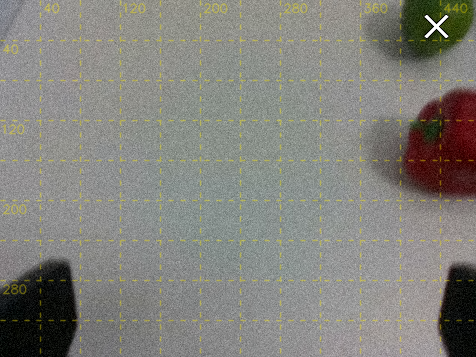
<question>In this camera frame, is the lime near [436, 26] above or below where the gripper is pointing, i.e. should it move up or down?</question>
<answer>Up.</answer>
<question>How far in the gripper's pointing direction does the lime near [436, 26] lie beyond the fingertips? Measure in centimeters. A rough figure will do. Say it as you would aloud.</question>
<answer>Thirty-four centimetres.</answer>
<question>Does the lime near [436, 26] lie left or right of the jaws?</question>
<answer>Right.</answer>
